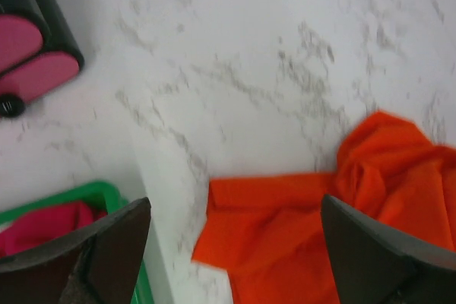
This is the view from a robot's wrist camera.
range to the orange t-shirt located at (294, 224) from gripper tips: 15.4 cm
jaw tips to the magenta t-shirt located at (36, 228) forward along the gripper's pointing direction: 4.6 cm
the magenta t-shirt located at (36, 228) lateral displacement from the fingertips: left by 18.1 cm
